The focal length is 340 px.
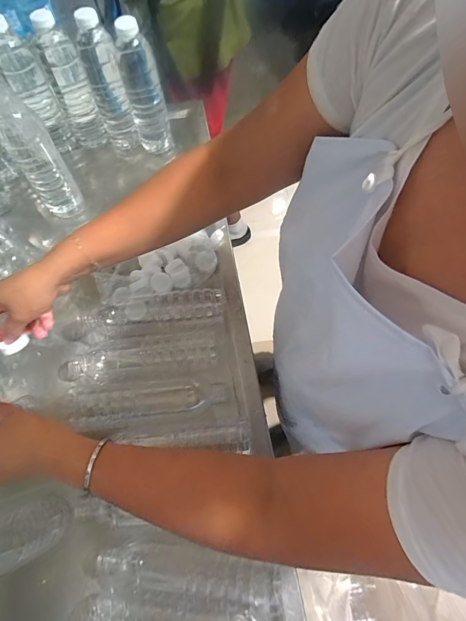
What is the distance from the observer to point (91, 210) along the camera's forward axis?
1.982 ft

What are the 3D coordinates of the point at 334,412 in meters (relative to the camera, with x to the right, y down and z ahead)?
(0.083, 0.083, 0.278)

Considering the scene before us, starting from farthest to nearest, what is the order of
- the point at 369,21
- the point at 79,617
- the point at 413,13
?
the point at 79,617 → the point at 369,21 → the point at 413,13

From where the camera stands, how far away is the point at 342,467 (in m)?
0.257

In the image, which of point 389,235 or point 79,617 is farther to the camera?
point 79,617

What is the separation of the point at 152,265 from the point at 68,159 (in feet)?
0.992

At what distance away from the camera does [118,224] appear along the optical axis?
0.378 metres

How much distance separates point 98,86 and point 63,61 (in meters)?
0.061

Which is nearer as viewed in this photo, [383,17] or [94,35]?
[383,17]

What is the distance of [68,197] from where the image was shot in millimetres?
569

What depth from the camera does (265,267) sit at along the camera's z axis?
1622 millimetres

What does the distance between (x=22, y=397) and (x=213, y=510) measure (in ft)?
1.146

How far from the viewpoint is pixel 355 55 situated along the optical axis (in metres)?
0.226

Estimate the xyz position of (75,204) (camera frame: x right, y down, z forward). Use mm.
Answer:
(-274, -184, 584)

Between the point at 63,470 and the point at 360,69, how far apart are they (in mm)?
423

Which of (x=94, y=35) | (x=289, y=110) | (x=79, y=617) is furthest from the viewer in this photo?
(x=94, y=35)

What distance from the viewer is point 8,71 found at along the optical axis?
1.685 feet

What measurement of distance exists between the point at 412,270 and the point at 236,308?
0.331 meters

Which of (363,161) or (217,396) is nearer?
(363,161)

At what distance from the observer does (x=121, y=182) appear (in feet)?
2.047

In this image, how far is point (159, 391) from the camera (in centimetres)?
45.3

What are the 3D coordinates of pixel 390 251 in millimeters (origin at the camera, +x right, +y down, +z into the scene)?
(104, -39, 226)

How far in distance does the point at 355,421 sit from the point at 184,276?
350 mm
